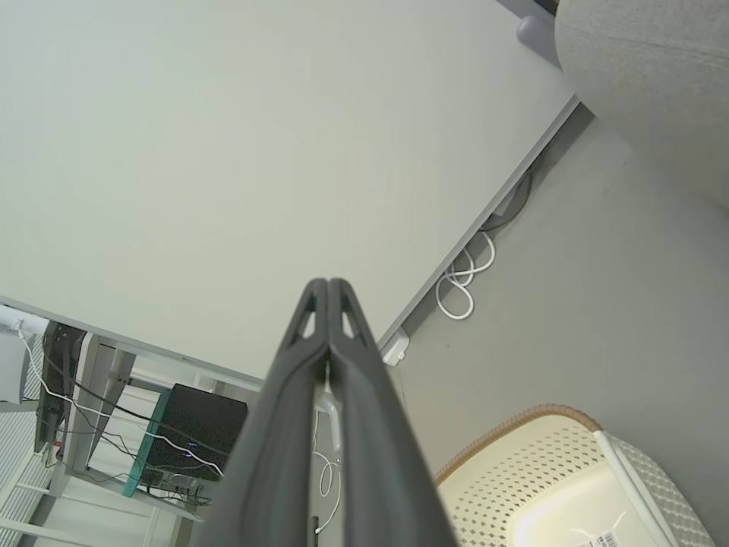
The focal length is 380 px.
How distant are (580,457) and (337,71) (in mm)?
653

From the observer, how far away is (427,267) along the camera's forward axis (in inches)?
33.66

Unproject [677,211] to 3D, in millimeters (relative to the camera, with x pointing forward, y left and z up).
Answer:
(535, -432, 86)

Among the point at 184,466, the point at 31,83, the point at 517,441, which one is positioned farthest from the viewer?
the point at 184,466

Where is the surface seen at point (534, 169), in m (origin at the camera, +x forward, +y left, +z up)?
(0.818, -0.360, 0.224)

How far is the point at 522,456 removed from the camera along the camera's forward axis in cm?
48.7

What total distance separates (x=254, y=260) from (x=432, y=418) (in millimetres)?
512

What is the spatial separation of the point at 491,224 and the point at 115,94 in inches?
30.73

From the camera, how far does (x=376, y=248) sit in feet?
2.646

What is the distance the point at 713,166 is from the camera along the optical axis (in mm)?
272

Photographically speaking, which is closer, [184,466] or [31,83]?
[31,83]

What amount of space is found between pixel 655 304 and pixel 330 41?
605mm

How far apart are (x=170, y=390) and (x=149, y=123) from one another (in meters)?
1.956

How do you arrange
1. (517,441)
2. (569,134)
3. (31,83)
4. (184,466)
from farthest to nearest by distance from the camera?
(184,466), (569,134), (31,83), (517,441)

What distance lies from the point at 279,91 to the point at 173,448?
6.183ft

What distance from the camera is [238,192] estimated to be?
695 mm

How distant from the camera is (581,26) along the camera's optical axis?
0.323 m

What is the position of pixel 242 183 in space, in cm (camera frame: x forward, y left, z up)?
(68.6, 23.3, 17.2)

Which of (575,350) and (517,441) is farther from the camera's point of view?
(575,350)

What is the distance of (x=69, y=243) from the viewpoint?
70.4 centimetres

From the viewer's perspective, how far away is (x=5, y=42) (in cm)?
50.4

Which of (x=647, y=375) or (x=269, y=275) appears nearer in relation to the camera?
(x=647, y=375)

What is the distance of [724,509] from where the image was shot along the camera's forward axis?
37.9cm
